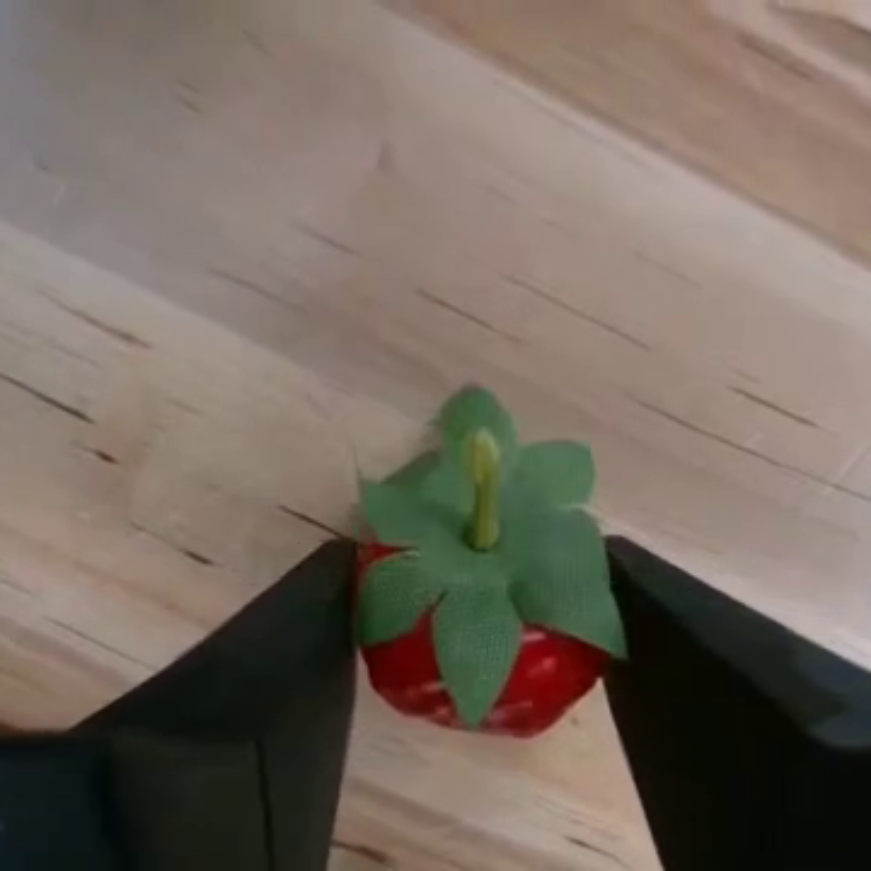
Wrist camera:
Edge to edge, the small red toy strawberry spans 30 mm.
